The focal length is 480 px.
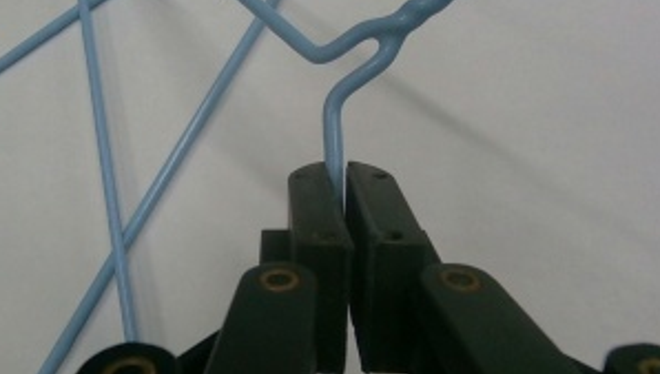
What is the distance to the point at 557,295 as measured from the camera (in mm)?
164

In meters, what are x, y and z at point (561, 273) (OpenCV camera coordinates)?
(0.077, 0.029, 0.167)

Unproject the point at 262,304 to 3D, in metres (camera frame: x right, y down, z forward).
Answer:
(-0.009, 0.016, 0.064)

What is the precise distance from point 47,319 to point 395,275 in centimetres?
14.5

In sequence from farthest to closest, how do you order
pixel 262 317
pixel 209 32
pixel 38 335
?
pixel 209 32, pixel 38 335, pixel 262 317

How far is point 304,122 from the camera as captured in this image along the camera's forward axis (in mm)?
188

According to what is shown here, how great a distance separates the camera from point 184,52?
0.657 feet

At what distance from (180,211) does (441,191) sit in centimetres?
9.6

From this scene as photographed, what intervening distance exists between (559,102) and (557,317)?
8.0cm

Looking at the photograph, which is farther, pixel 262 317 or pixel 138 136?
pixel 138 136

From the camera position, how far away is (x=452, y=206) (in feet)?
0.575

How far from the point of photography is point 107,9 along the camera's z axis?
8.23 inches

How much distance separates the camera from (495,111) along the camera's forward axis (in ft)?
0.617

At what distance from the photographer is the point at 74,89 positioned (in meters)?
0.195

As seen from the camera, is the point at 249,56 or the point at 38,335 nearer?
the point at 38,335

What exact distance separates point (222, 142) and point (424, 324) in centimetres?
13.3

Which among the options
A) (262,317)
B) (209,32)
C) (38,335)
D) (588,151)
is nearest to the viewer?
(262,317)

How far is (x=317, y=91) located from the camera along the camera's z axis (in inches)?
7.58

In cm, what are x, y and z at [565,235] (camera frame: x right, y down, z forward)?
(8.0, 1.7, 17.1)

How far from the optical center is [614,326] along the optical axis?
16.1 centimetres

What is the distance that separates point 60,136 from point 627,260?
21.5cm

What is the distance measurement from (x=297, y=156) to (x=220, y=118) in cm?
3.6
